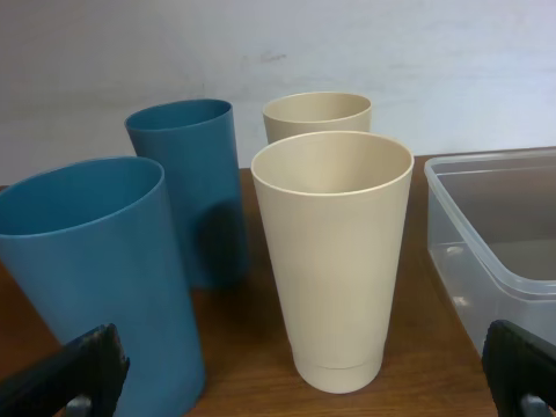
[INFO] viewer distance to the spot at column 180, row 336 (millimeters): 239
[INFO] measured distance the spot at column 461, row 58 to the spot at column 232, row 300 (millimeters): 475
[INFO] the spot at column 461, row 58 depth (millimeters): 535
